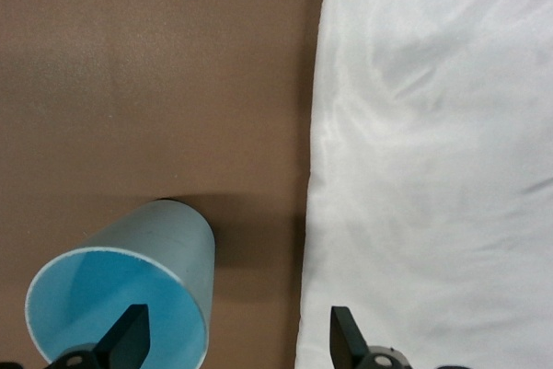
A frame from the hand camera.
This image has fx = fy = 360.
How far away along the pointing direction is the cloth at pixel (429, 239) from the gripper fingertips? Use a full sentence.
The remaining forward travel before the fingers are even with the cloth at pixel (429, 239) is 4.9 centimeters.

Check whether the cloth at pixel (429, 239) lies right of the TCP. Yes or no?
Yes

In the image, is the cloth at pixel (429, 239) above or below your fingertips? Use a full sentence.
The cloth at pixel (429, 239) appears above the fingertips in the image.

